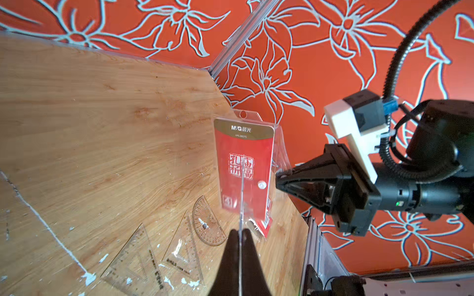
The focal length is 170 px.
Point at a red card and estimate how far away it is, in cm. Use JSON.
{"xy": [244, 140], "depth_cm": 20.0}
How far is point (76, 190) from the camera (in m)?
0.227
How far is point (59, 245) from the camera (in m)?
0.193
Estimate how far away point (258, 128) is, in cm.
19.0
